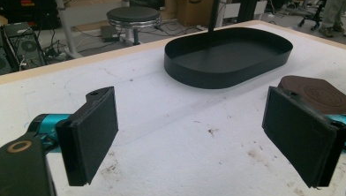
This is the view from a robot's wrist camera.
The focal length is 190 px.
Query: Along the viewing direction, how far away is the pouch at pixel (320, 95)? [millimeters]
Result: 256 mm
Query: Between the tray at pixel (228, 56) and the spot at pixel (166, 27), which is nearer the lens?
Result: the tray at pixel (228, 56)
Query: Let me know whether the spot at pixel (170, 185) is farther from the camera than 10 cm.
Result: yes
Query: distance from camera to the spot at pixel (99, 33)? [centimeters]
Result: 220.7 cm
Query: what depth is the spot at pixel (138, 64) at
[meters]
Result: 0.361 m
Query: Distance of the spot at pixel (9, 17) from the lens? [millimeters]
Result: 2009 mm
